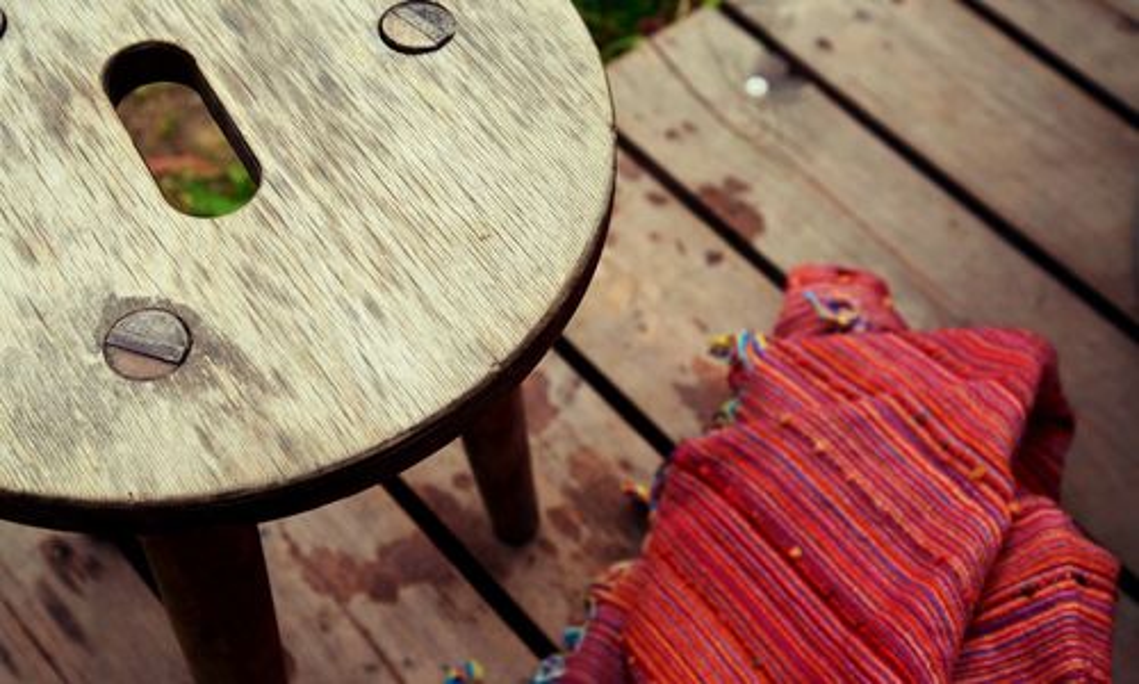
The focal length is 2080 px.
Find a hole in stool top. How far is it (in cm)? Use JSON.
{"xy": [190, 99], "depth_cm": 94.4}
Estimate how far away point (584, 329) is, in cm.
82.4
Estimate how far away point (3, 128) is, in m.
0.602
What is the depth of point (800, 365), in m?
0.749
